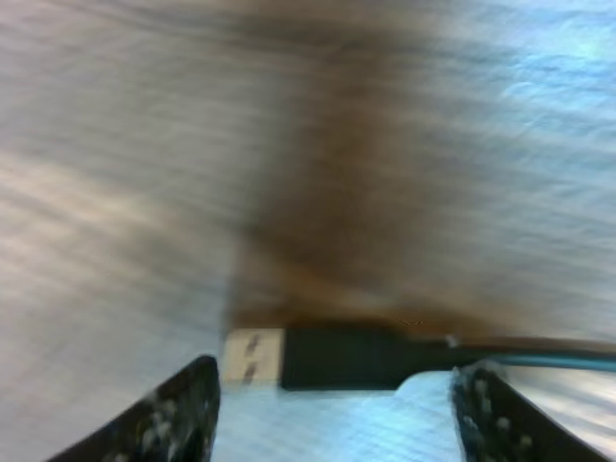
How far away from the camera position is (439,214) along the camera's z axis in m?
0.085

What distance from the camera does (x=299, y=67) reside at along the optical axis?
0.082 metres

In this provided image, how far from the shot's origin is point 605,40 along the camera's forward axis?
0.070m

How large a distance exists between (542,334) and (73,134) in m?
0.112

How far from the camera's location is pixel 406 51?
0.077 meters

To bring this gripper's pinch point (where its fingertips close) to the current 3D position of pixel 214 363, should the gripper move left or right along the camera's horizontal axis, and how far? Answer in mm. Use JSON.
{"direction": "left", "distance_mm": 27}

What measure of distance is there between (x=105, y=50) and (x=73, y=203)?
0.035 metres

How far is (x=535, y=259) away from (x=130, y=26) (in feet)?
0.312

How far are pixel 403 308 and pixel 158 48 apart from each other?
7.5 cm

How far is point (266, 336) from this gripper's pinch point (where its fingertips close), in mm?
20

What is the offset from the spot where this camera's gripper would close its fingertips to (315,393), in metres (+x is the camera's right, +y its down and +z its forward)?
(-0.005, 0.006, 0.008)

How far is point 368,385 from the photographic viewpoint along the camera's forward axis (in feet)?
0.311

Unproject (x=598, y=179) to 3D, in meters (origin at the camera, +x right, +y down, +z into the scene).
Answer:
(0.057, -0.010, 0.076)

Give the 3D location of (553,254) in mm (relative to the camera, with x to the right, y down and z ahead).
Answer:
(51, 5, 82)

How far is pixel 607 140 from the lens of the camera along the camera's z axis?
0.074 m

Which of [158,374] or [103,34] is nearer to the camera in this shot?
[103,34]

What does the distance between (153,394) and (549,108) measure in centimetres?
8.9

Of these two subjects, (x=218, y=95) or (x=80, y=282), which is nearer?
(x=218, y=95)

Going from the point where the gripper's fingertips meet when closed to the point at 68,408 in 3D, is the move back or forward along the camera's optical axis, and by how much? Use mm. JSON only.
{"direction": "forward", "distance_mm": 26}

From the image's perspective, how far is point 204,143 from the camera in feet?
0.295

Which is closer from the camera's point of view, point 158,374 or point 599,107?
point 599,107

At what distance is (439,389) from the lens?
9.7 cm

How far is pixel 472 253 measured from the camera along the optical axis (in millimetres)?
86

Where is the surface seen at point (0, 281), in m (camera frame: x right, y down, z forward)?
(-0.077, 0.013, 0.111)

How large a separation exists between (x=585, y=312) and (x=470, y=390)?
0.031 metres
